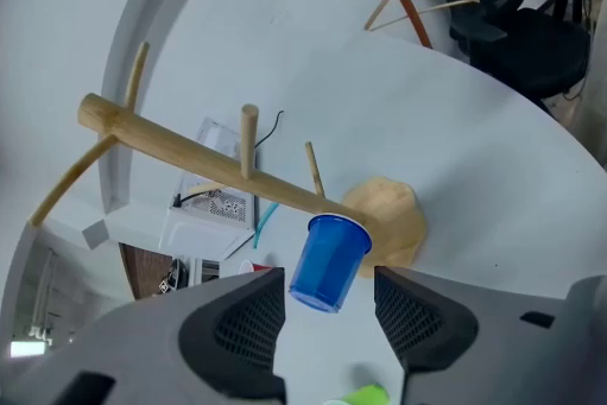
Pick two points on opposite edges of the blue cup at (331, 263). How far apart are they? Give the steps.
Real size ≈ 5.2 cm
Opposite edges: (301, 251), (355, 273)
Size in pixels = √((355 − 301)² + (273 − 251)²) = 58 px
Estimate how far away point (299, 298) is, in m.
0.139
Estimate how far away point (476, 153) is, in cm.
20.3
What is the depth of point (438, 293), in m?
0.057
